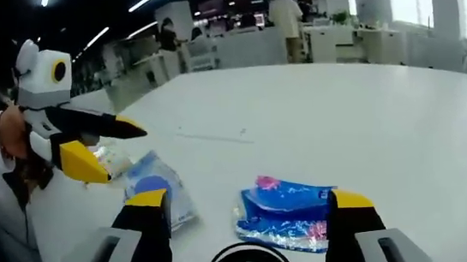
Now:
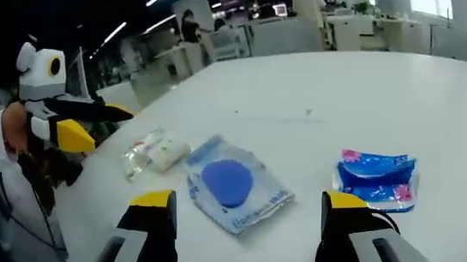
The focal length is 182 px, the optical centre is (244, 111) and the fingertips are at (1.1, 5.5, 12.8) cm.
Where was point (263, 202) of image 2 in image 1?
[173, 218]
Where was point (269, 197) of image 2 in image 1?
[179, 215]
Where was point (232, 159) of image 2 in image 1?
[160, 176]
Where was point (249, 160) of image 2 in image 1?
[172, 178]
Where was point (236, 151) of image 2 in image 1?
[165, 168]
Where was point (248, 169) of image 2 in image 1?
[171, 186]
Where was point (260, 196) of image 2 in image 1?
[174, 213]
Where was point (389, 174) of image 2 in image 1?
[300, 210]
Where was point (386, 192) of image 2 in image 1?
[296, 228]
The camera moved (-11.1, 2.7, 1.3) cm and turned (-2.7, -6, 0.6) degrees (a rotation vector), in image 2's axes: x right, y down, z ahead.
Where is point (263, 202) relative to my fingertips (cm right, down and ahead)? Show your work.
In image 1: (173, 218)
Lens distortion: too large to triangulate
Estimated depth ≈ 23.7 cm
Right of the camera ≈ 2.7 cm
Down from the camera ≈ 13.1 cm
Offset = (right, down, depth) - fingertips = (2.7, 13.1, 23.7) - (1.1, 5.5, 12.8) = (1.6, 7.6, 10.9) cm
Between the fingers? no
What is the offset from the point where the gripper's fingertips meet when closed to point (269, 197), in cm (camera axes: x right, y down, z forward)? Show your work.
In image 1: (179, 215)
Lens distortion: too large to triangulate
Estimated depth ≈ 24.2 cm
Right of the camera ≈ 3.6 cm
Down from the camera ≈ 12.5 cm
Offset = (right, down, depth) - fingertips = (3.6, 12.5, 24.2) - (1.1, 5.5, 12.8) = (2.5, 7.0, 11.4) cm
Between the fingers? no
